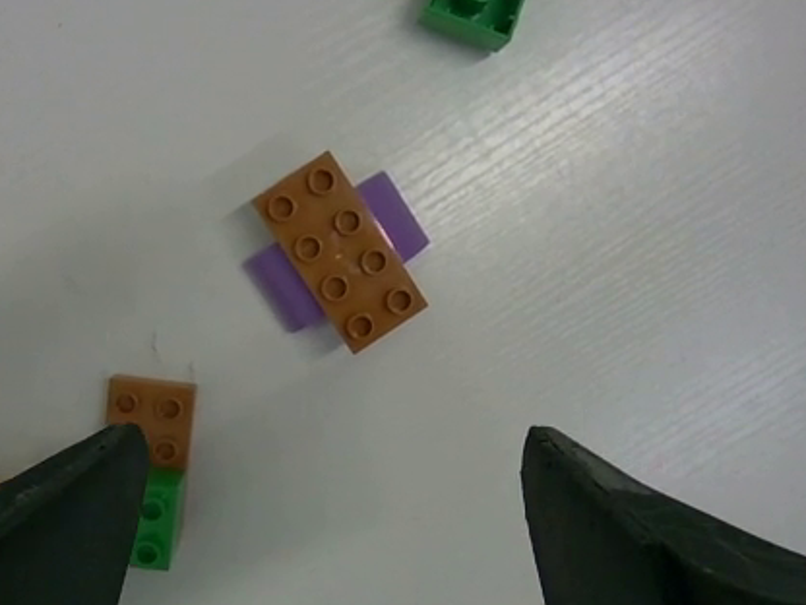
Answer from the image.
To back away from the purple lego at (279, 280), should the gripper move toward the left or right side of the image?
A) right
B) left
A
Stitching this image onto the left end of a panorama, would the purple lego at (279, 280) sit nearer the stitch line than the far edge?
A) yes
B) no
B
